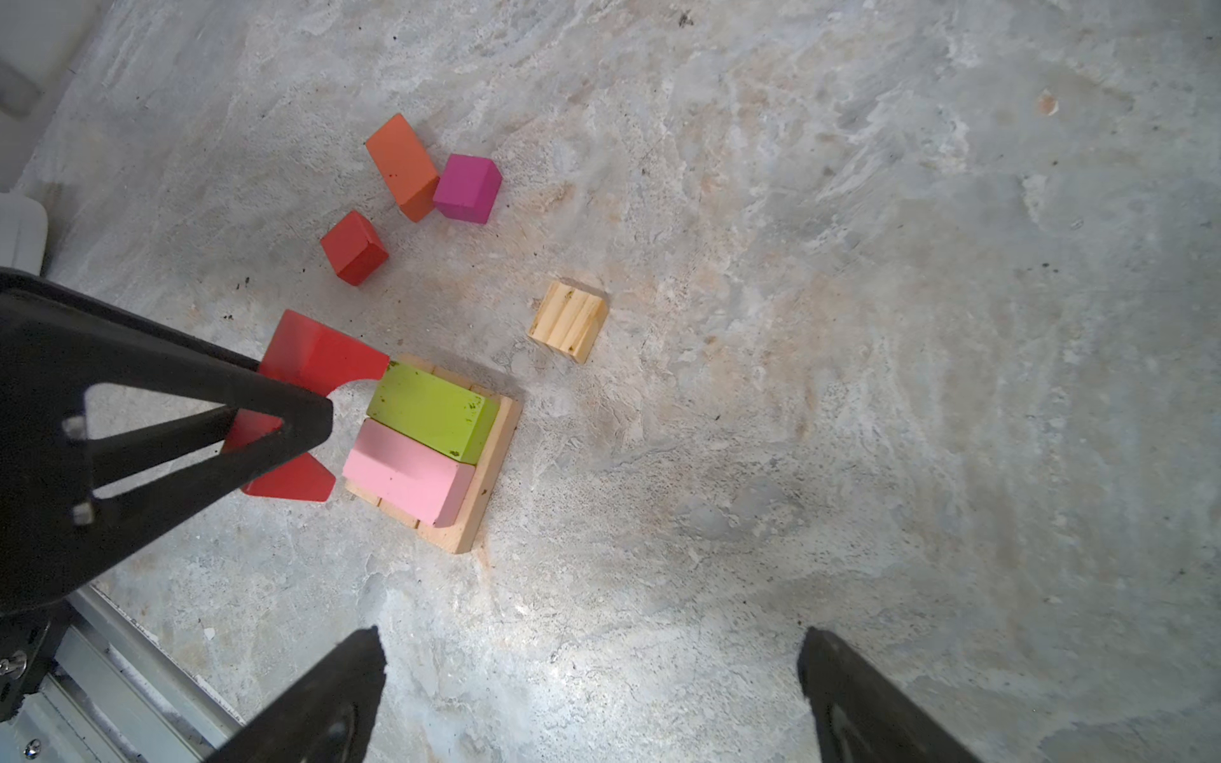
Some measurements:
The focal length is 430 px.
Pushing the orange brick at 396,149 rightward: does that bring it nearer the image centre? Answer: Yes
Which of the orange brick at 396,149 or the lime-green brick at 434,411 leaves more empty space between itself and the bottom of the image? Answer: The orange brick
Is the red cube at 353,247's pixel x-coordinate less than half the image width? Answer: Yes
